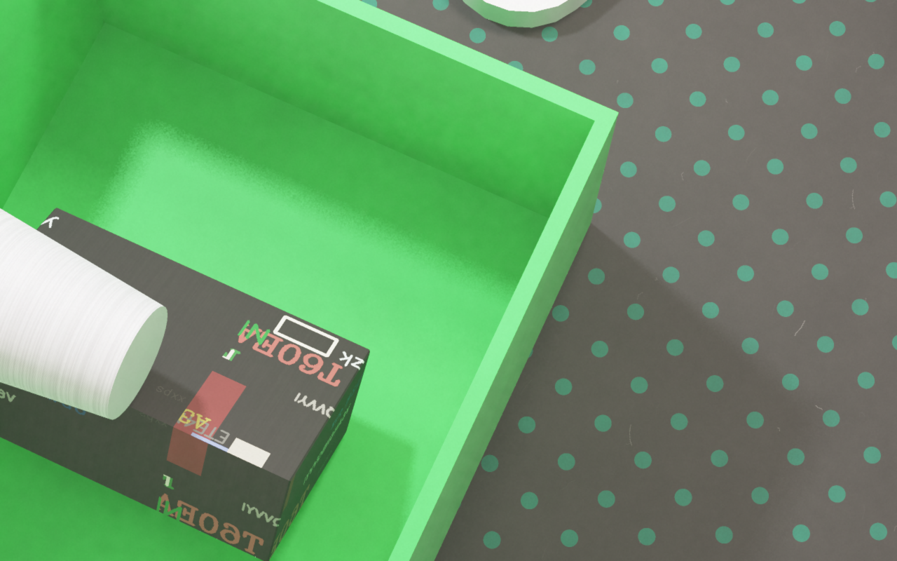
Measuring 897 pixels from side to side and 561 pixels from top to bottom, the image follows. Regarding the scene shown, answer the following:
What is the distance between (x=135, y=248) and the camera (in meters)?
0.988

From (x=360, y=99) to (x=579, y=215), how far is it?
0.476 feet

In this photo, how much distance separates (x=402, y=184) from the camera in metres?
1.061

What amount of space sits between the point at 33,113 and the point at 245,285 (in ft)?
0.476

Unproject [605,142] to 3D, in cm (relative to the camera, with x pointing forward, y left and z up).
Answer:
(90.0, -7.2, 6.3)

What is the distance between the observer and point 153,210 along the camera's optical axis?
3.465 ft

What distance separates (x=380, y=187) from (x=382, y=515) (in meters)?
0.179

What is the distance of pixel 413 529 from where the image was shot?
0.843 m

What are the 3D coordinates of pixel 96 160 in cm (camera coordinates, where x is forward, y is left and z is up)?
(106.4, 19.2, 6.5)

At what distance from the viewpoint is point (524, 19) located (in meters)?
1.078

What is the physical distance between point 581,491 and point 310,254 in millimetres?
192

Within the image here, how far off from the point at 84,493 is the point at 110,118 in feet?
0.678

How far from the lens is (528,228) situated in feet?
3.459

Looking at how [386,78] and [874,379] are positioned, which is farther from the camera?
[874,379]

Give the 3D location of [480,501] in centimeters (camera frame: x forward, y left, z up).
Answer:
(101.7, -1.7, -11.5)

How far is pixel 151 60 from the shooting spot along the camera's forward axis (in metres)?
1.079

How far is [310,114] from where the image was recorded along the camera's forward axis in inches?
42.18

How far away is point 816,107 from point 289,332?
324 mm

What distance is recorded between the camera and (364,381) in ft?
3.383
